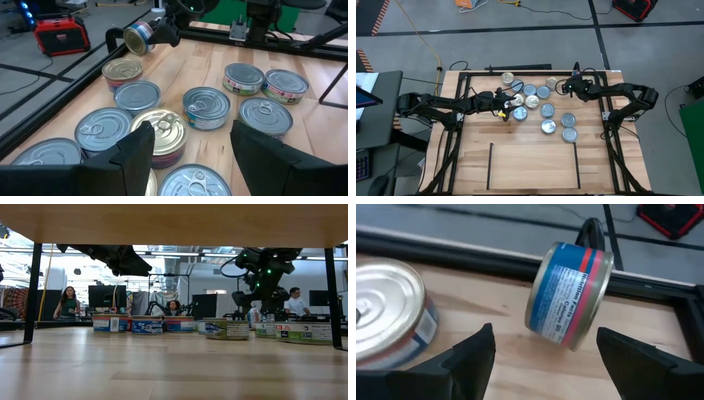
Are my finger tips less than 8 inches off from the gold-topped tin near (388, 310)? True or false? -> True.
